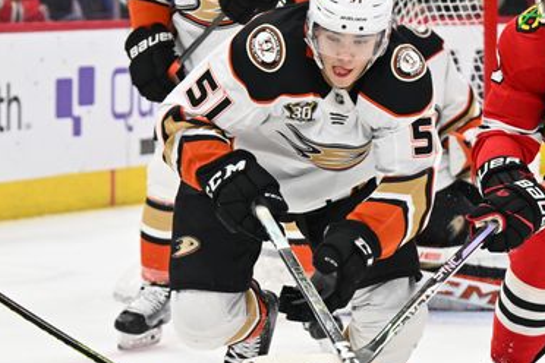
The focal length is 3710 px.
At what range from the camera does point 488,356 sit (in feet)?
29.1

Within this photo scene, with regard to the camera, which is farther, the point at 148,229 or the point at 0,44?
the point at 0,44

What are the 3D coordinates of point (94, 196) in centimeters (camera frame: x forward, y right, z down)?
(1468, -70, 6)

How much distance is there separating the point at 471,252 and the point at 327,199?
76cm

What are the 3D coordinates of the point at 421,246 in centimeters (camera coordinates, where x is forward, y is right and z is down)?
(1001, 40, 18)

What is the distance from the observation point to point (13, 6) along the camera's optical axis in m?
14.1

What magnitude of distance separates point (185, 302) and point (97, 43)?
24.4 feet

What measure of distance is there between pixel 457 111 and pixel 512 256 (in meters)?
1.12

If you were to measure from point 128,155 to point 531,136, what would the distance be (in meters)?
7.80

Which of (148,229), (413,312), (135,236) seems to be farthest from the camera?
(135,236)

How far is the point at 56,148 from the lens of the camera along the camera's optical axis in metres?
14.2

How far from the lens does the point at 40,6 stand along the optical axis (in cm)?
1427

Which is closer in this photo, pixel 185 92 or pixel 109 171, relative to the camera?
pixel 185 92

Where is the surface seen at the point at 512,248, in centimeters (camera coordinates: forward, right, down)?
(640, 41, 11)

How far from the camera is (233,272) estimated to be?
277 inches

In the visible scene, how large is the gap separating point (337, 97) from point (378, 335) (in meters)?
0.48

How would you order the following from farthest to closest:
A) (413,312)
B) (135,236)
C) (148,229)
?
1. (135,236)
2. (148,229)
3. (413,312)

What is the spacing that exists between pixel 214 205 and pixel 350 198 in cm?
69

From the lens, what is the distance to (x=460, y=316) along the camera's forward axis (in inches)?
394

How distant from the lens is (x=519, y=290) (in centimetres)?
718

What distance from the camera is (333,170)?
708 centimetres

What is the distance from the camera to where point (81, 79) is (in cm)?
1434
